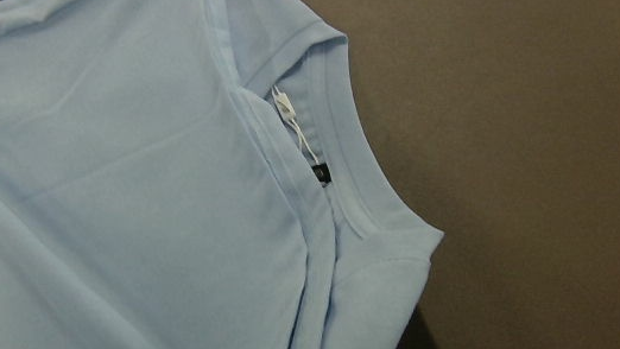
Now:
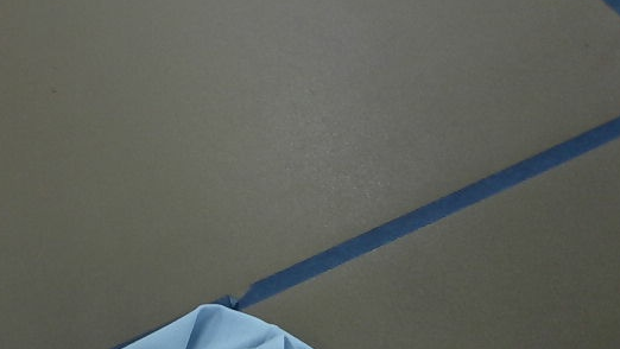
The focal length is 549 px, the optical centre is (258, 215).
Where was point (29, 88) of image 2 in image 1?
out of view
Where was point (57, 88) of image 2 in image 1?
out of view
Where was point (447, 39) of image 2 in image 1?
out of view
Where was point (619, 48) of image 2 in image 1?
out of view
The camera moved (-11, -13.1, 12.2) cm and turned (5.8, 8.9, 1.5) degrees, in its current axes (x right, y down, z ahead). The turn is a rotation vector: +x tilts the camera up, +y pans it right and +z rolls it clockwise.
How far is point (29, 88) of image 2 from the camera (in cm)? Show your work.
In image 1: out of view, so can't triangulate
Depth by eye ≈ 36.4 cm
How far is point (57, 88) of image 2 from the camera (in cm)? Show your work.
In image 1: out of view, so can't triangulate
Depth by eye ≈ 36.0 cm
